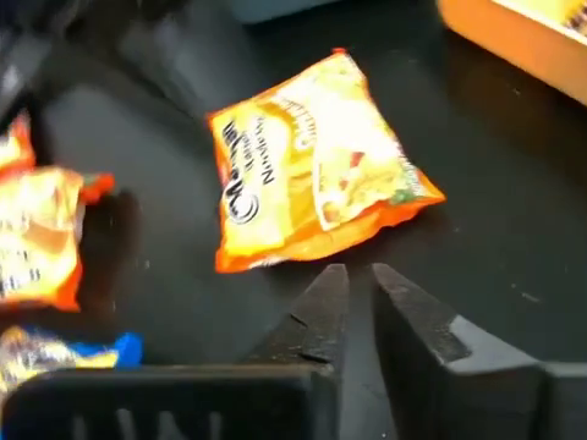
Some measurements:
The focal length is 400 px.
Give me the depth of the point at (486,171). No need to be exact. Say it as you would aloud. Twenty centimetres
At what distance from the camera does the point at (44,213) appear? No need to be exact. Say it as you would aloud. Thirty centimetres
Check if the point at (268,342) is closer to camera than the point at (401,125). Write 1 for yes and 0 for no. 1
Is the point at (77,26) or the point at (548,289) the nearer one? The point at (548,289)
